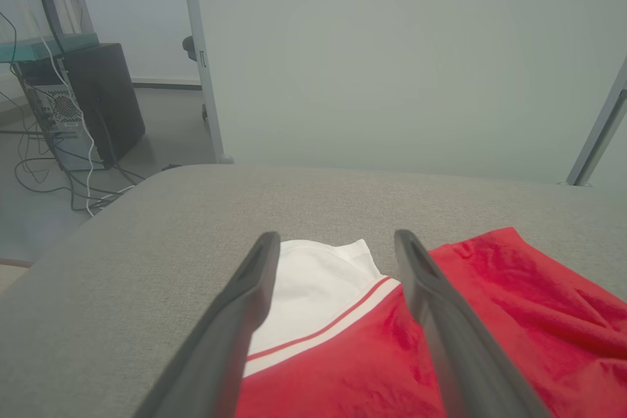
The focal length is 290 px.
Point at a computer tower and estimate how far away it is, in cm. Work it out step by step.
Position in the image: (91, 67)
Edges: (67, 52), (101, 167)
Apparent span = √((101 − 67)² + (167 − 52)²) = 120 px
Real span ≈ 45.8 cm
Distance = focal length × real span ÷ apparent span = 290 × 45.8 ÷ 120 = 110.7 cm
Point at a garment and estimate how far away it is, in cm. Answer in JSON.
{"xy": [606, 365], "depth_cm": 19.1}
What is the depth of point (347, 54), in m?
0.67
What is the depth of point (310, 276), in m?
0.26
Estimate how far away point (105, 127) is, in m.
1.25
